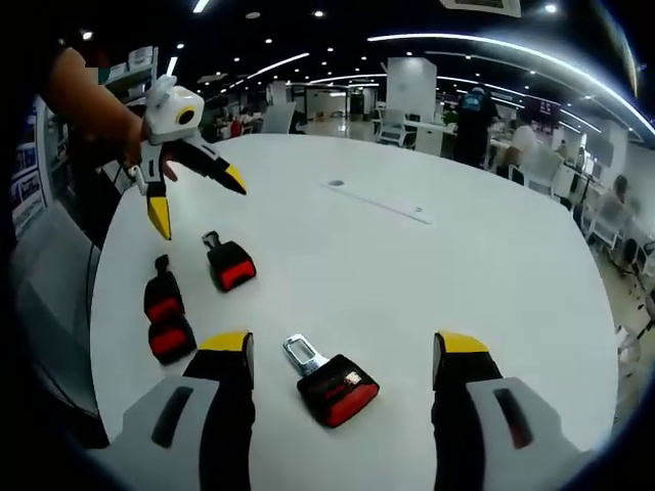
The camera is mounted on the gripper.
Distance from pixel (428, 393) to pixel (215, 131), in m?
5.821 m.
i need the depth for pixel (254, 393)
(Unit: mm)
148 mm.
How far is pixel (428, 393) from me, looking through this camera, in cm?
14.6 cm.
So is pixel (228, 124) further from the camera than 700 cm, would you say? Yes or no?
No.
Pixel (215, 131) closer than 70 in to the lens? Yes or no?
No.
